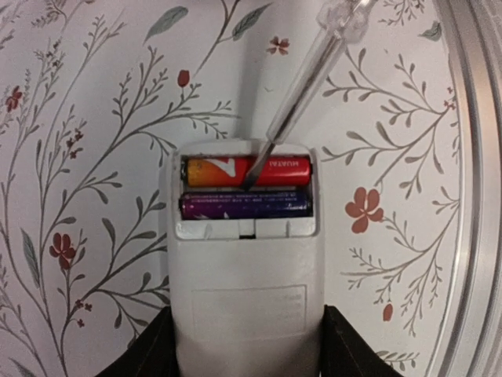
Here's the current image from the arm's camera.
Query: If this photo were flipped top to bottom, would the dark purple battery seen at 245,206 appear to the right or left of the metal rail seen at 478,188?
Result: left
Query: Splitting the image down the middle and listing items per half, on which half's list, left or right, does the metal rail seen at 478,188 appear?
Result: right
